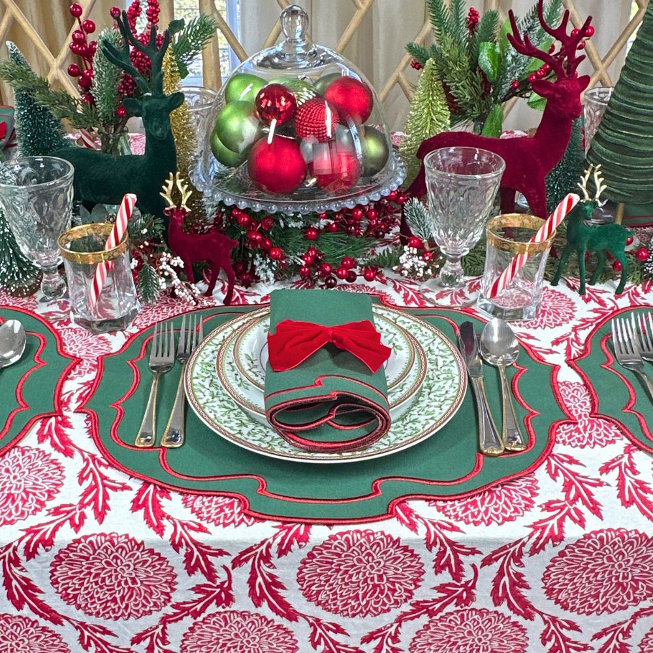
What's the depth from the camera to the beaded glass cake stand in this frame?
4.9 ft
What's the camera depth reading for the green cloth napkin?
3.9 ft
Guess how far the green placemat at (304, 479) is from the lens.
3.9 ft
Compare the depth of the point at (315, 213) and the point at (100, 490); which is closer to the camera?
the point at (100, 490)
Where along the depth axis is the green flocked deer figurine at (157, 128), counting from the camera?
4.8 ft
